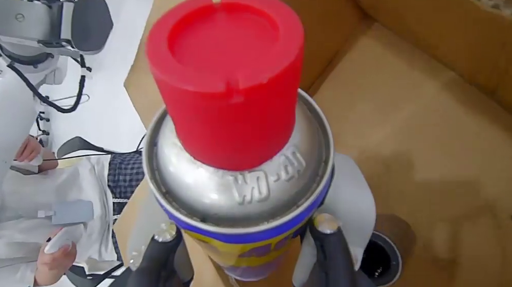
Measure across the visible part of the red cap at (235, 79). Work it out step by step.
True size ≈ 3.3 cm
Opposite edges: (150, 69), (298, 88)
Size in the image = √((298 − 150)² + (88 − 69)²) = 149 px
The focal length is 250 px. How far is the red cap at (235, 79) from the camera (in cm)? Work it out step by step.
Distance = focal length × true size / size in the image = 250 × 3.3 / 149 = 5.5 cm
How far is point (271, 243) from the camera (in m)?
0.086
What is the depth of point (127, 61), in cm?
188.6
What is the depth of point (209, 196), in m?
0.073
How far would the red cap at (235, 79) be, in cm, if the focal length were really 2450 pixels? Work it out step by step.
Distance = focal length × true size / size in the image = 2450 × 3.3 / 149 = 54.3 cm
